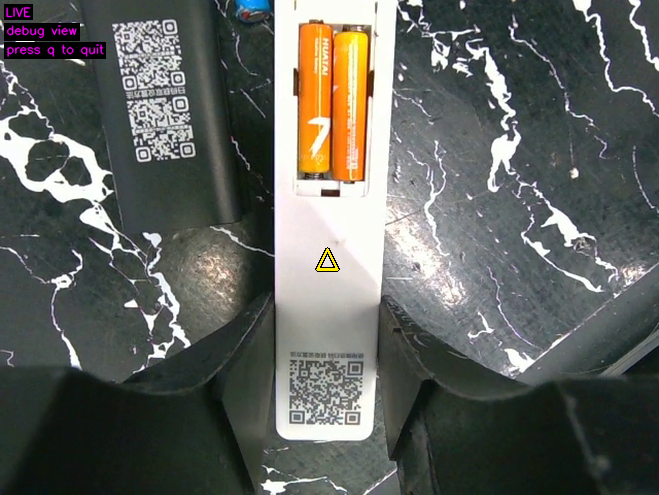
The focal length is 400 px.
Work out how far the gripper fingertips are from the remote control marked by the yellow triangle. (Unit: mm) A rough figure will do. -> I'd put it at 25 mm.
